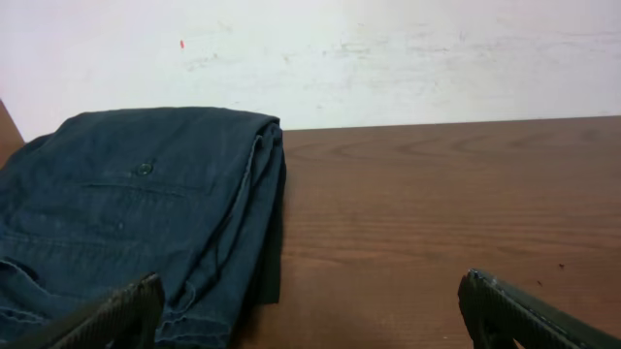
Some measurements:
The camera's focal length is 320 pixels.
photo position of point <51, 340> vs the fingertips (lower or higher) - Lower.
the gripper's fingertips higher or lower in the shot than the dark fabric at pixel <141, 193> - Lower.
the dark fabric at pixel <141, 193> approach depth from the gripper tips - 6 in.
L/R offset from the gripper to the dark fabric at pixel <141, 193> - Left 6 in.
